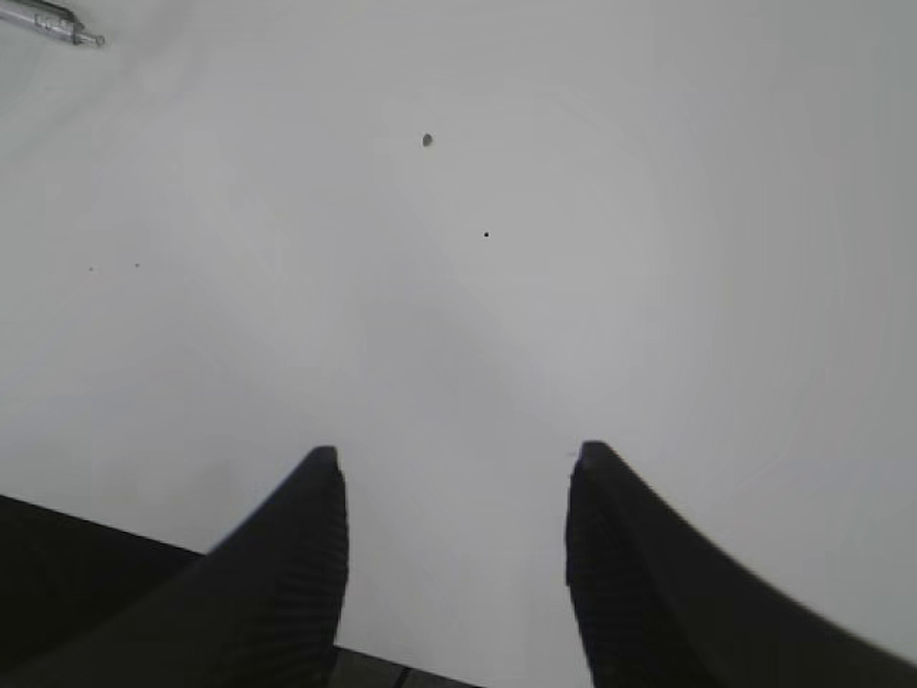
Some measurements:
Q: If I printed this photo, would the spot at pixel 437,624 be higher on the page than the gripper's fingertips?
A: no
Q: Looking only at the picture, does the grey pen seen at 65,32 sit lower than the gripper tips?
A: no
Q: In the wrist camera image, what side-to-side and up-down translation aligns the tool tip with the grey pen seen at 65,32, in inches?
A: left by 7.3 inches and up by 2.2 inches
